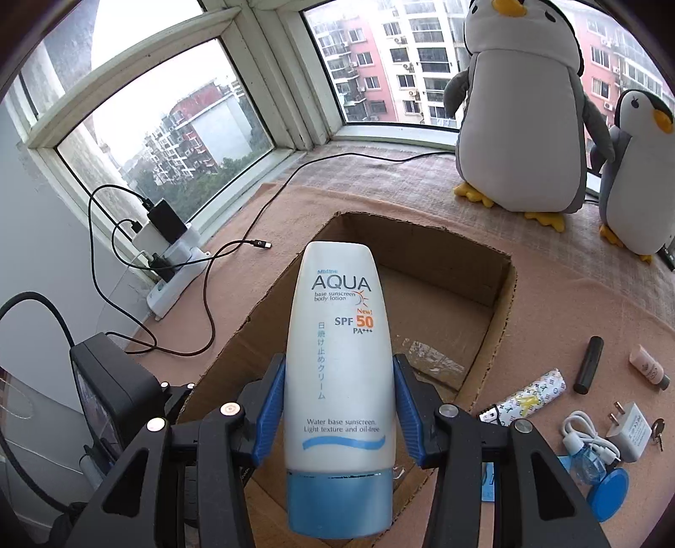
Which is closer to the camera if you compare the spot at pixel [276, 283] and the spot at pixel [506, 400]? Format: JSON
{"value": "spot at pixel [506, 400]"}

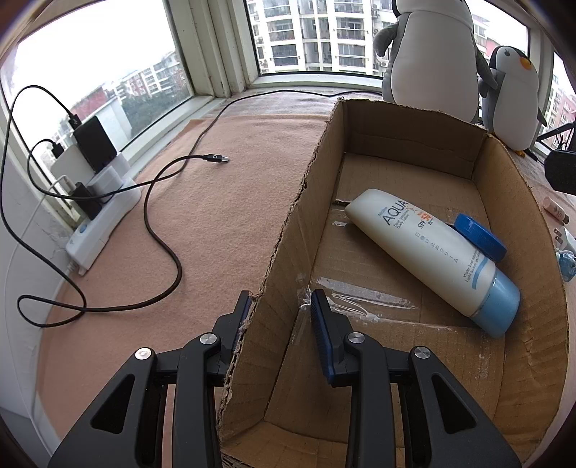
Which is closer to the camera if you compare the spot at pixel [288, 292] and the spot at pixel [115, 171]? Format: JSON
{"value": "spot at pixel [288, 292]"}

